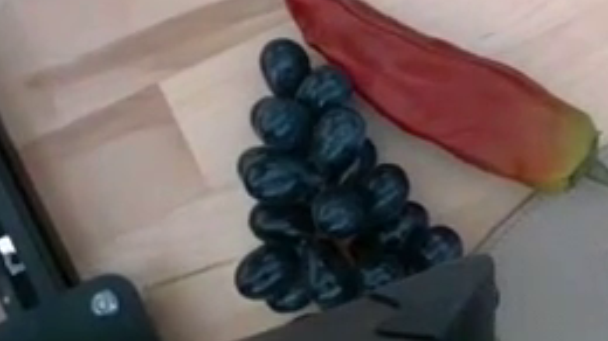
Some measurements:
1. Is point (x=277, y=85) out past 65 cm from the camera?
no
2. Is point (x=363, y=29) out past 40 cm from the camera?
no
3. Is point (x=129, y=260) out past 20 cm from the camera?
yes
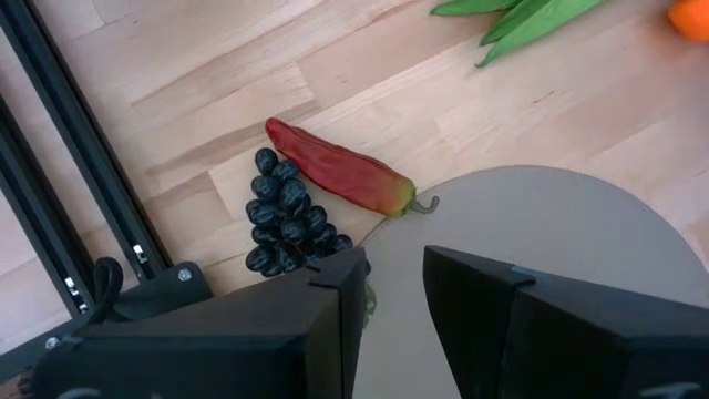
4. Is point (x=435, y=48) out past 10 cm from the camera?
yes
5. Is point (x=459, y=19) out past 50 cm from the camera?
no
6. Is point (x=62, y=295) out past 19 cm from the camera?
yes
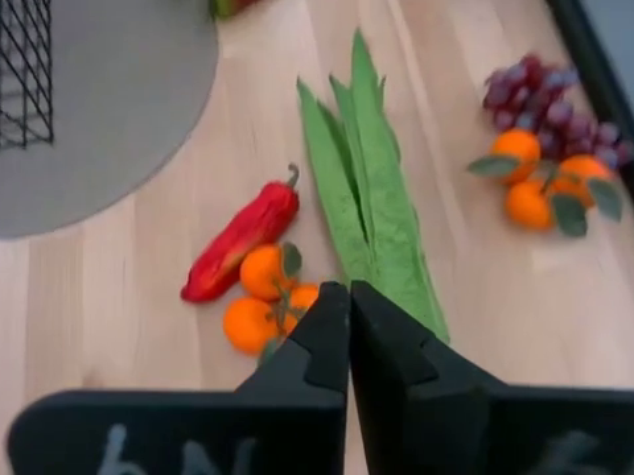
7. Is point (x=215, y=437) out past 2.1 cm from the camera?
yes
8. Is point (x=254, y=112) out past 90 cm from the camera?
no
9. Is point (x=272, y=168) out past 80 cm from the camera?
no
